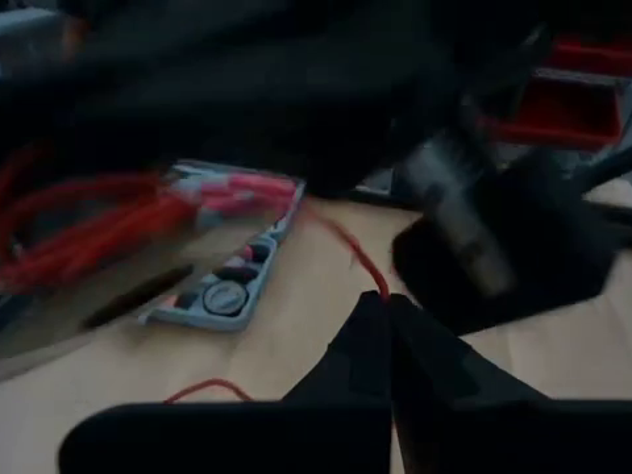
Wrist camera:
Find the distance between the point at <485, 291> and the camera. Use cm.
12.4 centimetres

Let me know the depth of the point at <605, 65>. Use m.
1.538 metres

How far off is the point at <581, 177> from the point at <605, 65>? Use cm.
143.5 centimetres

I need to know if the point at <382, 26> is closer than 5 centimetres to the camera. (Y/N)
N

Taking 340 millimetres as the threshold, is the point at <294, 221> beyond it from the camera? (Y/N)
Y

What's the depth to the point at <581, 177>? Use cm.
49.1 centimetres

